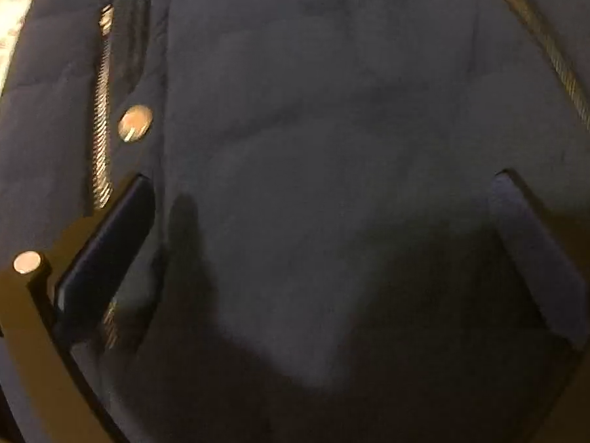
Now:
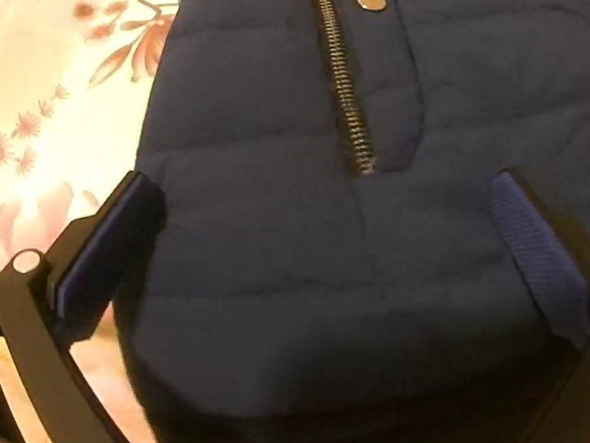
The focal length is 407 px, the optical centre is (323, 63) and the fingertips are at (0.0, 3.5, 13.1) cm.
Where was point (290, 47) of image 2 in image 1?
[58, 200]
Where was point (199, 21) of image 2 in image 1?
out of view
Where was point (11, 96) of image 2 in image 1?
out of view
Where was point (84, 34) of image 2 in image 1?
out of view
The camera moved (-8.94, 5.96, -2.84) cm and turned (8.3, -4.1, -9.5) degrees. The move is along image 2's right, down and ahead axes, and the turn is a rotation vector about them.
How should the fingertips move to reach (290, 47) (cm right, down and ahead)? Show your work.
Same point in image 1: (58, 200)
Lens distortion: too large to triangulate
Depth by eye ≈ 15.7 cm
Right of the camera = (x - centre x) · depth / focal length = (290 - 323) · 15.7 / 407 = -1.3 cm
Down from the camera = (y - centre y) · depth / focal length = (47 - 63) · 15.7 / 407 = -0.6 cm
From the fingertips = (right, down, depth) - fingertips = (-1.3, -0.6, 15.7) - (0.0, 3.5, 13.1) = (-1.3, -4.1, 2.6) cm
Between the fingers? no
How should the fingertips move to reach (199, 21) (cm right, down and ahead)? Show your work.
Same point in image 1: out of view, so can't triangulate
Depth by eye ≈ 16.1 cm
Right of the camera ≈ -5.1 cm
Down from the camera ≈ -1.7 cm
From the fingertips = (right, down, depth) - fingertips = (-5.1, -1.7, 16.1) - (0.0, 3.5, 13.1) = (-5.1, -5.2, 3.0) cm
Between the fingers? no
